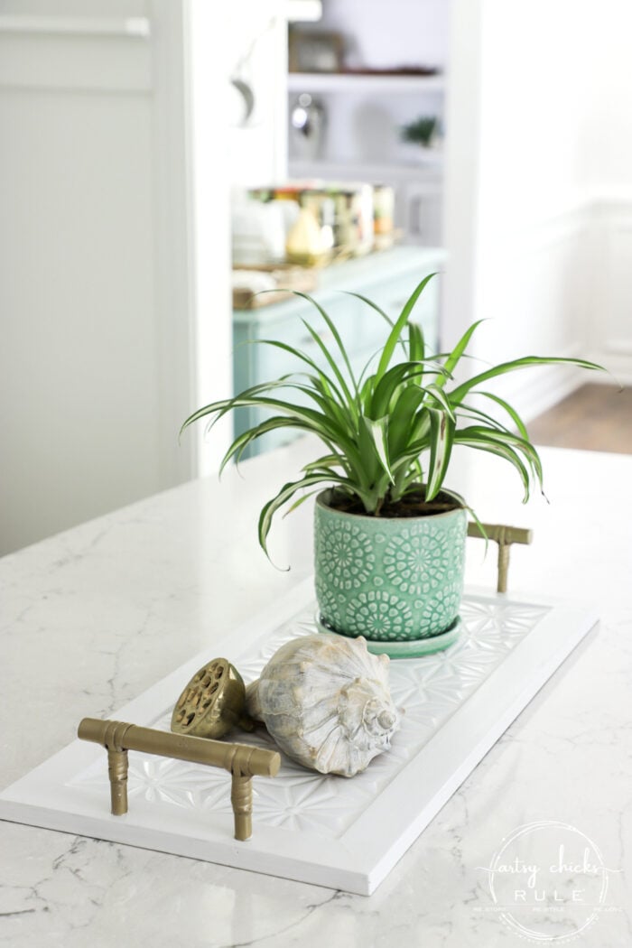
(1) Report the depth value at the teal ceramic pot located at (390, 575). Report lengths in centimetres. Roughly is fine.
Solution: Roughly 168 centimetres.
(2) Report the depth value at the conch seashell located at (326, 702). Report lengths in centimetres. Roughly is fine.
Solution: Roughly 147 centimetres.
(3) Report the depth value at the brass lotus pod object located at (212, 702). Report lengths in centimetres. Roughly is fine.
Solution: Roughly 153 centimetres.
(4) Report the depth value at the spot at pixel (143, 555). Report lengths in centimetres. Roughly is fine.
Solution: Roughly 205 centimetres.
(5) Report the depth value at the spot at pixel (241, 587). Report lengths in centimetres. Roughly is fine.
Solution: Roughly 195 centimetres.
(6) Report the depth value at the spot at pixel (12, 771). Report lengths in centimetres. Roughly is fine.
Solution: Roughly 152 centimetres.
